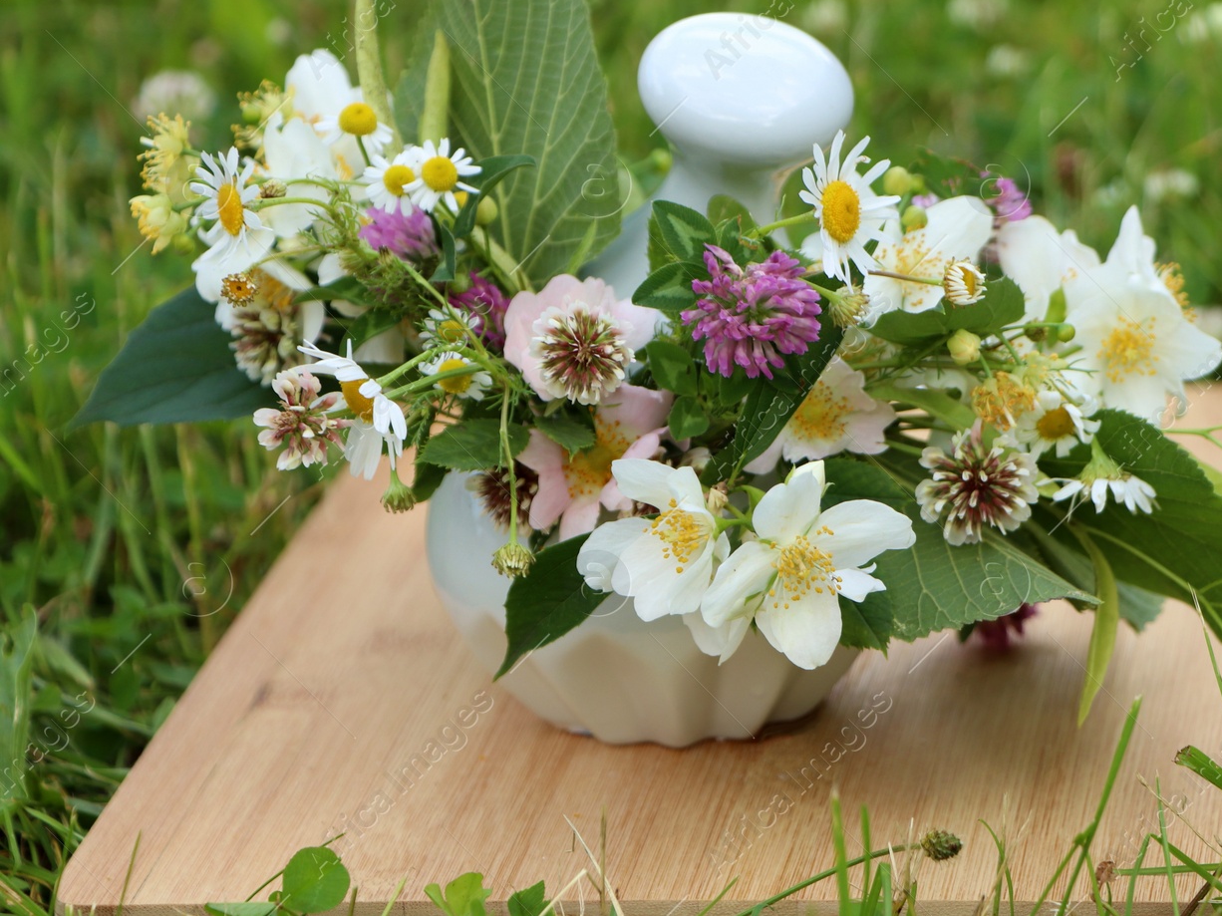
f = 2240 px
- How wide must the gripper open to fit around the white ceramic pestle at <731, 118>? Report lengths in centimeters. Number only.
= 4
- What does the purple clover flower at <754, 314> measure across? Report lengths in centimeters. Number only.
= 3
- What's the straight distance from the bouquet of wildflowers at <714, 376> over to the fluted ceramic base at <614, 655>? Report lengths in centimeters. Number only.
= 8
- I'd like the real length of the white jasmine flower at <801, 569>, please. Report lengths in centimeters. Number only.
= 5
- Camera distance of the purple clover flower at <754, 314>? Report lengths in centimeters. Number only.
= 45
